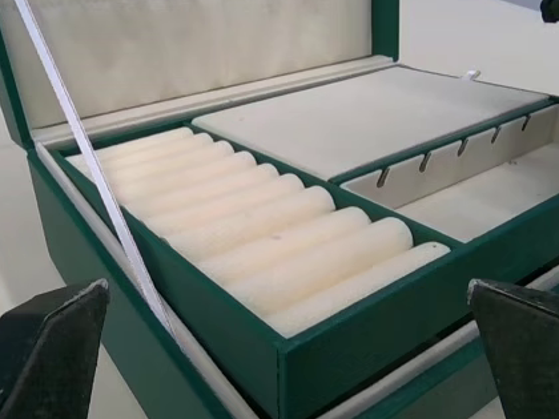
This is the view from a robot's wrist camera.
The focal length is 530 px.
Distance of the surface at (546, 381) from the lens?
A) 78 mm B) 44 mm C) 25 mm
A)
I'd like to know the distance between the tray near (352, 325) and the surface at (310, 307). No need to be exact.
22 mm
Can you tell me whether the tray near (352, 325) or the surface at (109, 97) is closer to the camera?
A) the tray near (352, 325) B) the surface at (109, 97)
A)
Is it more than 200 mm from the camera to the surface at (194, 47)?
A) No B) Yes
B)
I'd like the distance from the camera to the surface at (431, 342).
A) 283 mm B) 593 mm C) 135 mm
C)
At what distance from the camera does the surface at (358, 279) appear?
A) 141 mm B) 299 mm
A)
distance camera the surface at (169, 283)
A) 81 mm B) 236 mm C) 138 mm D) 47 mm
C)
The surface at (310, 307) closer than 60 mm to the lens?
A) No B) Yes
A)
